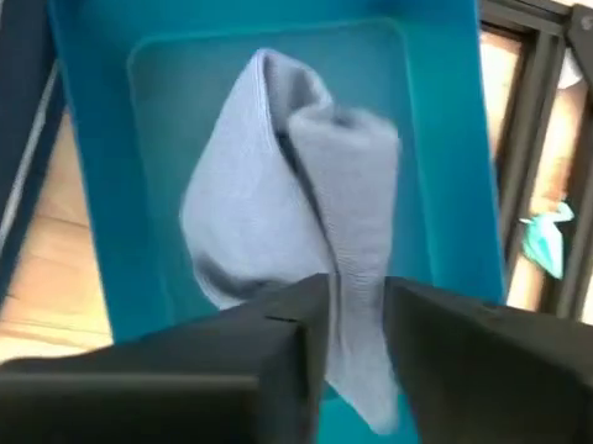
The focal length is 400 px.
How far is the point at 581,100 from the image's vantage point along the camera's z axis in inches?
9.75

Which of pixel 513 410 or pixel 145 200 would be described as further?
pixel 145 200

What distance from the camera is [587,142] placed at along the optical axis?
0.802 feet

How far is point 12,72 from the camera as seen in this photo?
157mm

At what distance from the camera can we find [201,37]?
23.5cm

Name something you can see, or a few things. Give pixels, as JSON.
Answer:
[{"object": "pale grey-blue cloth", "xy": [283, 199]}]

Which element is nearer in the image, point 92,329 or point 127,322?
point 127,322

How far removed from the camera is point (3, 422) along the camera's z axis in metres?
0.036

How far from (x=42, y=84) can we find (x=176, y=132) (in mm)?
68

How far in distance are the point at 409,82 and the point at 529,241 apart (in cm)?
12.8

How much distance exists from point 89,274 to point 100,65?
116 millimetres

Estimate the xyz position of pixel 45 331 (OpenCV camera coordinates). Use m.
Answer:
(-0.145, 0.063, 0.239)

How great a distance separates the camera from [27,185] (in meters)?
0.210

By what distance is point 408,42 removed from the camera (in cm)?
24.2

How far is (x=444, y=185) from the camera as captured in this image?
23.2 centimetres

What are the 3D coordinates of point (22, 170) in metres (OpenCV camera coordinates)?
(-0.130, -0.024, 0.198)

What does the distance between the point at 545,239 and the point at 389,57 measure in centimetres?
15.2

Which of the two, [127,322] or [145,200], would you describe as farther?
[145,200]
